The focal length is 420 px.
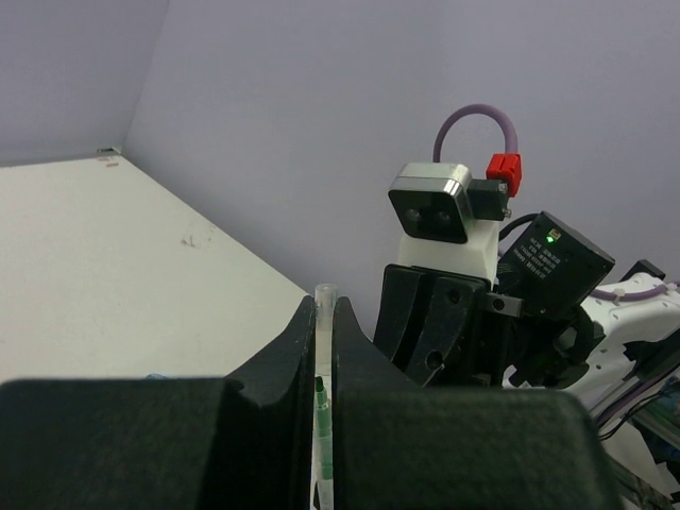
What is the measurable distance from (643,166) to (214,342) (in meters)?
0.66

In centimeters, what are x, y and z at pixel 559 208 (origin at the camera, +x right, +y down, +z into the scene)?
(33.5, -7.8, 64.8)

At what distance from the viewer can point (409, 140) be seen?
68.8 centimetres

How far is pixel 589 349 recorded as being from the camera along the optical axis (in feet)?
1.04

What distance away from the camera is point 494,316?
22.2 centimetres

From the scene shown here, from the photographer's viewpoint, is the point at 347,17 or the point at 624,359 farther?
the point at 347,17

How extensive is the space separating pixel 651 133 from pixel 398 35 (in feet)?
1.30

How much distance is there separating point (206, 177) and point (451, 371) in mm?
733

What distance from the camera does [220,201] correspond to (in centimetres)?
83.2

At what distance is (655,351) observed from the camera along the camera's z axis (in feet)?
1.51

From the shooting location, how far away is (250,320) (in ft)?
2.08

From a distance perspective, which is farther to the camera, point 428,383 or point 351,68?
point 351,68

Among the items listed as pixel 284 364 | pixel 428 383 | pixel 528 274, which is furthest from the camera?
pixel 528 274

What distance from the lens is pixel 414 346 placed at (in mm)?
221

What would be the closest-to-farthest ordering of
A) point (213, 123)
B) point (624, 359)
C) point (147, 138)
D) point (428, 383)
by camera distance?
point (428, 383) → point (624, 359) → point (213, 123) → point (147, 138)

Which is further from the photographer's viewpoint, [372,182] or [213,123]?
[213,123]

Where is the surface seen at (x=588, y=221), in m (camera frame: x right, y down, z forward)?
(0.376, -0.057, 0.641)

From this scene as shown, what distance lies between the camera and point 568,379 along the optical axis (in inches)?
12.41

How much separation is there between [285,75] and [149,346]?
0.50 metres

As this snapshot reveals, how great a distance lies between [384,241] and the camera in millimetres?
754

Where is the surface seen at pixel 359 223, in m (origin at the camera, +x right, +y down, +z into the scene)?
(0.024, -0.063, 0.758)

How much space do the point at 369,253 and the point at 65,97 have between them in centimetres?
57.5

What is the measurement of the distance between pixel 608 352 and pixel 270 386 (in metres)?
0.50
